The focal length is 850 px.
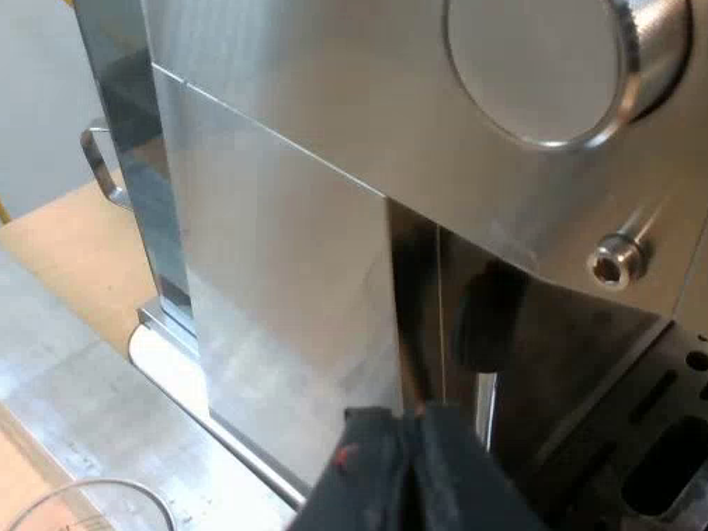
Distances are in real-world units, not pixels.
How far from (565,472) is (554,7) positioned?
0.768 feet

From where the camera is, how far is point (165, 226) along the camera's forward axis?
0.349 meters

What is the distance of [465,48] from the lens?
14.8 cm

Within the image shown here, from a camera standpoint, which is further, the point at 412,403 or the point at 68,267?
the point at 68,267

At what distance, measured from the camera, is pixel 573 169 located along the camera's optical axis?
159 mm

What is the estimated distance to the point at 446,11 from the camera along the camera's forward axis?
0.148 metres

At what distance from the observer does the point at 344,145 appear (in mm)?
205

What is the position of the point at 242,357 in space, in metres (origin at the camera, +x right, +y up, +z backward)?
(-0.042, -0.034, -0.317)

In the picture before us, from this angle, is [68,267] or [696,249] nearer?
[696,249]

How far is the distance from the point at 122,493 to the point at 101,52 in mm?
153

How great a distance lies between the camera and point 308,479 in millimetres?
328

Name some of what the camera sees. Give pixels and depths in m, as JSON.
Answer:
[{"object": "table", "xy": [75, 254], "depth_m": 0.495}, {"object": "espresso machine", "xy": [285, 207], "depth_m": 0.241}]

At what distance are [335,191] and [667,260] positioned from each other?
3.62 inches

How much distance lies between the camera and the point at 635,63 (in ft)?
0.423

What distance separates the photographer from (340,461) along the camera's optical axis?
9.8cm

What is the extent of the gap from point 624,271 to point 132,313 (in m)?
0.338

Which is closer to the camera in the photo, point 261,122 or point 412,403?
point 261,122

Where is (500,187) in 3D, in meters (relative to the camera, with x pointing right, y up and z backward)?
(0.030, 0.016, -0.175)
